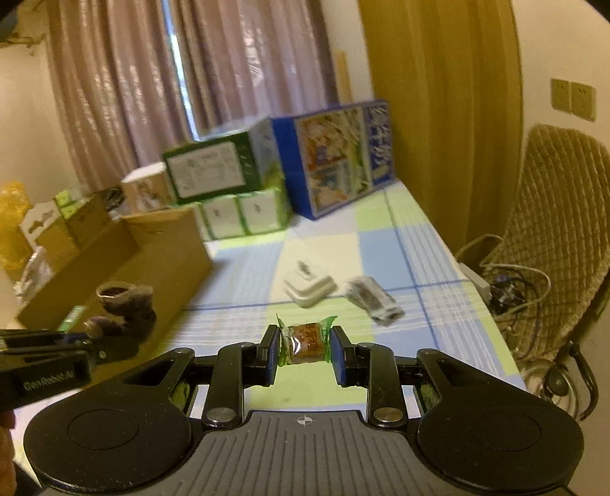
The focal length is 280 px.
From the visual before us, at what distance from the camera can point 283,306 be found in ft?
1.38

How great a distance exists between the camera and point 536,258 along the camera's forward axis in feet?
2.01

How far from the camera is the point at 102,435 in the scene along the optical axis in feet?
0.13

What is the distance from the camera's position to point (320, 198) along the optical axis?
59.9cm

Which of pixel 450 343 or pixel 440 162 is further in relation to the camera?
pixel 440 162

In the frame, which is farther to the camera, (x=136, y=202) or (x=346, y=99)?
(x=346, y=99)

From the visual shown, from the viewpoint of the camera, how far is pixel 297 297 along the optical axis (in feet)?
1.33

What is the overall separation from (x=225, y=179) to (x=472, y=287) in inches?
19.36

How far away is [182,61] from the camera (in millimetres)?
1148

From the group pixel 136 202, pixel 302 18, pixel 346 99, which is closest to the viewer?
pixel 136 202

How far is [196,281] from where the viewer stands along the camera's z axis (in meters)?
0.48

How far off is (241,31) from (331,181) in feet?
3.95

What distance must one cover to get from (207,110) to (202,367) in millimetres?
1602

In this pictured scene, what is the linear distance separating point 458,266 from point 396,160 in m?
0.43

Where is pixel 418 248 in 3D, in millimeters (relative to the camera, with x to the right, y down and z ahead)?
(200, -26, 471)

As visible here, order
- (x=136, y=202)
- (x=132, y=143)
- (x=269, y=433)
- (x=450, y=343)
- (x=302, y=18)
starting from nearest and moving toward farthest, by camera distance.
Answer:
(x=269, y=433) < (x=450, y=343) < (x=136, y=202) < (x=302, y=18) < (x=132, y=143)

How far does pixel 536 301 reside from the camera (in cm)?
60.8

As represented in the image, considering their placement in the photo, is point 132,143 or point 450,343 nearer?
point 450,343

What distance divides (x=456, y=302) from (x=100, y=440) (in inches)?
16.09

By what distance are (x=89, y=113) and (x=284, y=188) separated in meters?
1.75

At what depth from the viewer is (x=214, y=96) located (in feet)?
4.31

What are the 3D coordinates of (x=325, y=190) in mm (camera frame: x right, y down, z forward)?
(44, -156, 598)

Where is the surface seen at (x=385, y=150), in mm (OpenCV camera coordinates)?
(203, -281, 653)
